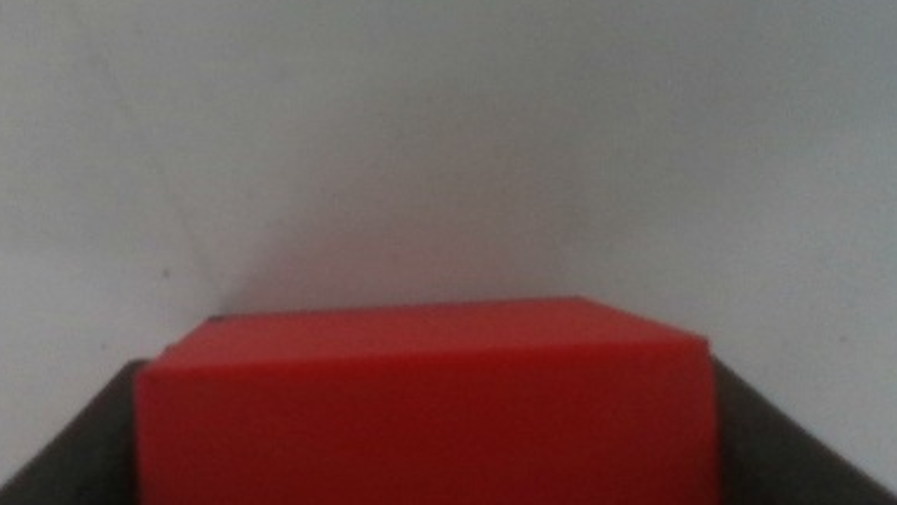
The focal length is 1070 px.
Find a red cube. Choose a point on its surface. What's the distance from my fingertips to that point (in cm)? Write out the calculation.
Where the fingertips would meet: at (417, 443), depth ≈ 11.9 cm
Red cube: at (463, 447), depth ≈ 9.5 cm
Forward = object depth - fingertip depth = 9.5 - 11.9 = -2.4 cm
Right of the fingertips ≈ 0.3 cm
Down from the fingertips ≈ -0.6 cm
Straight-line distance = √(forward² + right² + down²) = √((-2.4)² + 0.3² + (-0.6)²) = 2.5 cm
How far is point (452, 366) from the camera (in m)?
0.096
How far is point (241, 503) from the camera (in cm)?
9.4
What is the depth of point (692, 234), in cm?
15.9
